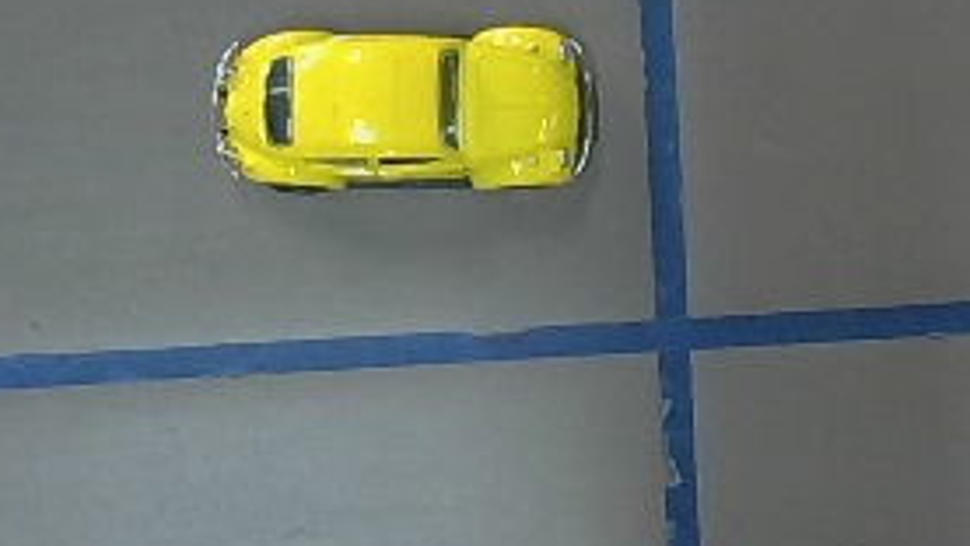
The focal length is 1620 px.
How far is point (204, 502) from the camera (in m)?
0.507
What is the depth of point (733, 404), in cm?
50.0
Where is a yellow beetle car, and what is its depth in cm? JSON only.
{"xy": [320, 113], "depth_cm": 46.9}
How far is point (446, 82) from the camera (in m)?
0.466
